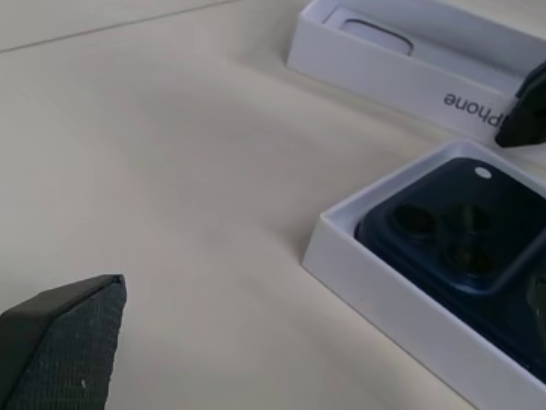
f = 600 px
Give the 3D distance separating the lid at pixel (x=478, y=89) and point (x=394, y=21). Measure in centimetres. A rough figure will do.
9 cm

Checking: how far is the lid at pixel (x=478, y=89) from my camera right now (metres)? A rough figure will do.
0.26 m

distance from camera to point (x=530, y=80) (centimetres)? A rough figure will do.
25 cm

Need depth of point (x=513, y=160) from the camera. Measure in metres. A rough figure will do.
0.26 m

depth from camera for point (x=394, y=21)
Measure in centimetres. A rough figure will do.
33 cm

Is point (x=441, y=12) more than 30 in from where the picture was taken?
nope

